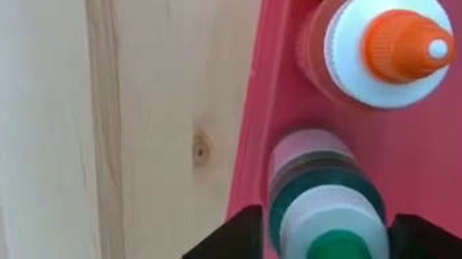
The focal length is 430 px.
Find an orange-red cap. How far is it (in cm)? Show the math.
Position in the image: (408, 45)
Endpoints: (408, 11), (408, 82)
Span in pixels = 82 - 11 = 71 px
True span ~ 1.3 cm
Distance from the camera = focal length * true span / span in pixels = 430 * 1.3 / 71 = 7.9 cm
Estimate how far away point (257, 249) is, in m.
0.084
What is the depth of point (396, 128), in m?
0.195
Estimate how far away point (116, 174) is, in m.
0.195
